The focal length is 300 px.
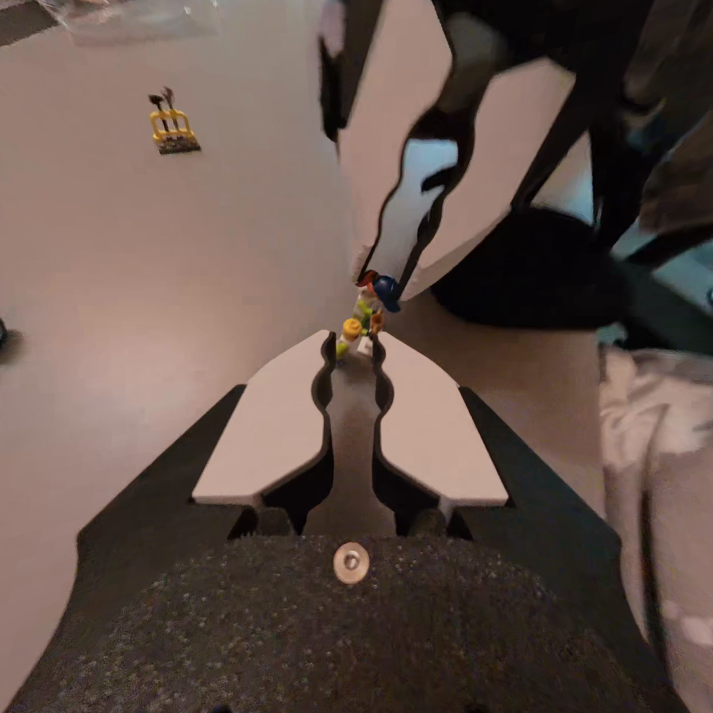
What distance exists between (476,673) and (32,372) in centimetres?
22.1

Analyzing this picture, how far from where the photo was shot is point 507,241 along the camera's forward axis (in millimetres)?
247

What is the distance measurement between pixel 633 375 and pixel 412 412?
0.26 meters

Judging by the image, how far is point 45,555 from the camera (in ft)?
0.42

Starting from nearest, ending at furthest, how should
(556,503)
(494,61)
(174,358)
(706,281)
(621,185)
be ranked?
1. (556,503)
2. (494,61)
3. (174,358)
4. (621,185)
5. (706,281)

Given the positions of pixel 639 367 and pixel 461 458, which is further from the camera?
pixel 639 367

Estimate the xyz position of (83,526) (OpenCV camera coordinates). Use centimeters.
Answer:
(-12.1, 7.5, 13.3)

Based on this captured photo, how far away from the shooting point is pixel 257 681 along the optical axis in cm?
3.8

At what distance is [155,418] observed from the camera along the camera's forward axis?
158mm

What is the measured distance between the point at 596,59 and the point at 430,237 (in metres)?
0.07

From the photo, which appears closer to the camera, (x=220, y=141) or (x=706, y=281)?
(x=220, y=141)

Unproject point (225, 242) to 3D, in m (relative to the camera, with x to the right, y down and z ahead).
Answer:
(-0.095, -0.083, 0.217)

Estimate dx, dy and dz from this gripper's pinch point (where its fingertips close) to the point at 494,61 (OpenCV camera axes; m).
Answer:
(0.055, -0.105, -0.028)

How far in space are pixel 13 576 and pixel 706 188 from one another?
3.526ft

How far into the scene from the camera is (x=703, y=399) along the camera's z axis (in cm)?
24.2

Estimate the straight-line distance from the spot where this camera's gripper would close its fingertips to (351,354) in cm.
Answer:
5.3

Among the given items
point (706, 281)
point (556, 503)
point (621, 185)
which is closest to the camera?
point (556, 503)

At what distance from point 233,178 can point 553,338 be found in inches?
11.38

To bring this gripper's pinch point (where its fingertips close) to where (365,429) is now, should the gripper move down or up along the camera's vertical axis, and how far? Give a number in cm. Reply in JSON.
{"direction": "down", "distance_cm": 5.2}

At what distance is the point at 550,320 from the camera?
23.0cm

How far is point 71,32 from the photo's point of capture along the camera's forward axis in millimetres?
286

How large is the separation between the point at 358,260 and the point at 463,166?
51mm

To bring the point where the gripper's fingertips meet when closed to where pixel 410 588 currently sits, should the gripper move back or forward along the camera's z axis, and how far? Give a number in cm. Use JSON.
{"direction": "back", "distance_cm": 9.7}

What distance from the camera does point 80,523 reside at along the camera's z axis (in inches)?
5.26

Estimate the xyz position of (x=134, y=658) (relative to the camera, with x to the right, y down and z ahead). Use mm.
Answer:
(-29, 40, 39)

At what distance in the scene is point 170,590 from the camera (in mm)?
45

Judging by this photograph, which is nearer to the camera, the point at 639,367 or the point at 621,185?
the point at 639,367
